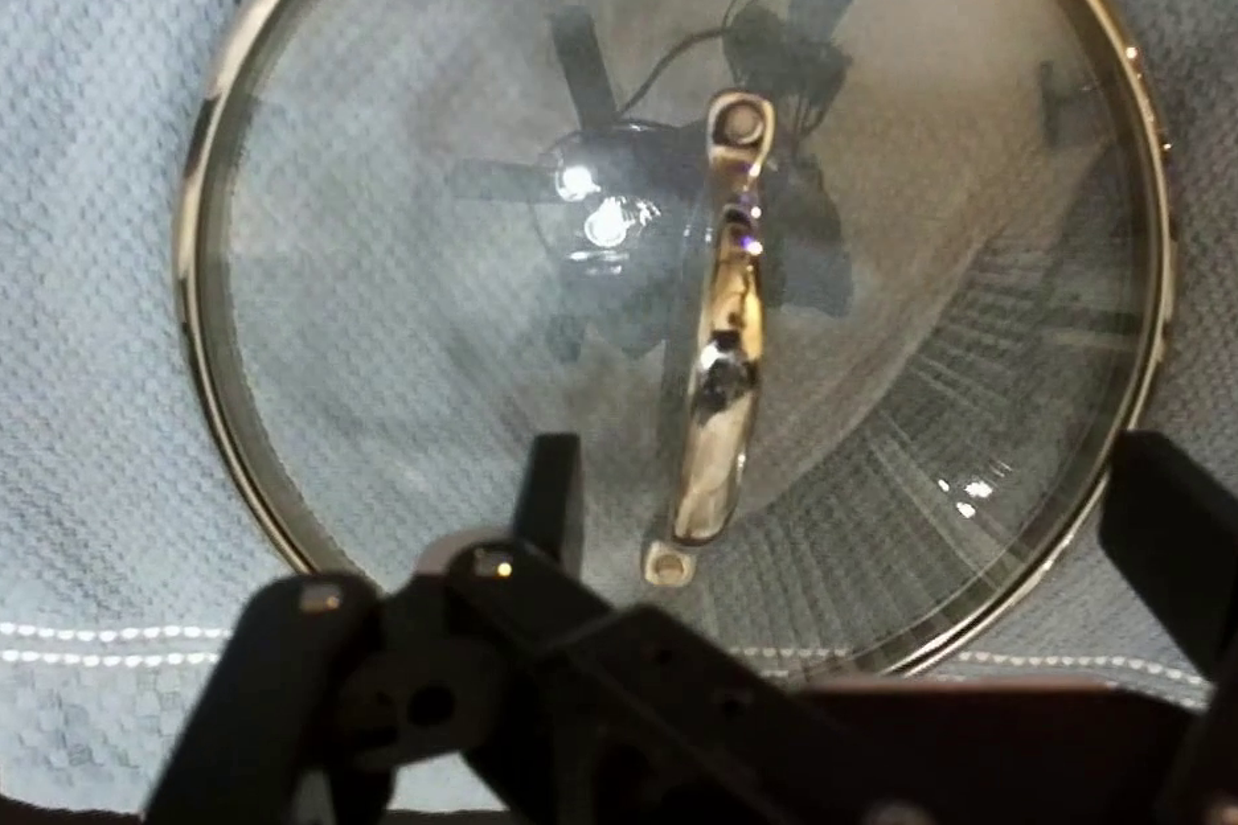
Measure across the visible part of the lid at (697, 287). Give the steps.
Real size ≈ 24.6 cm
Edge pixels: (181, 287), (1168, 287)
Apparent size = 1168 - 181 = 987 px
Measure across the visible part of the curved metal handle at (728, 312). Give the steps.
Real size ≈ 9.6 cm
Edge pixels: (707, 542), (749, 93)
Apparent size = √((749 - 707)² + (542 - 93)²) = 451 px
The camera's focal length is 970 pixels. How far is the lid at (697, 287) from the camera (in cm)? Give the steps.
Distance from the camera = focal length · real size / apparent size = 970 · 24.6 / 987 = 24.2 cm
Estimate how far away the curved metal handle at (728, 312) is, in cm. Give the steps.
Distance from the camera = focal length · real size / apparent size = 970 · 9.6 / 451 = 20.6 cm
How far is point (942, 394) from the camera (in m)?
0.267
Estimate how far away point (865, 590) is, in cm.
28.6
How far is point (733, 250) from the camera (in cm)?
19.3
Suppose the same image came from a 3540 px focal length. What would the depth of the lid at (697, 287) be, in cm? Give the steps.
Distance from the camera = focal length · real size / apparent size = 3540 · 24.6 / 987 = 88.2 cm
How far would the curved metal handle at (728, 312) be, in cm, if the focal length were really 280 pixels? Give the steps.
Distance from the camera = focal length · real size / apparent size = 280 · 9.6 / 451 = 6.0 cm
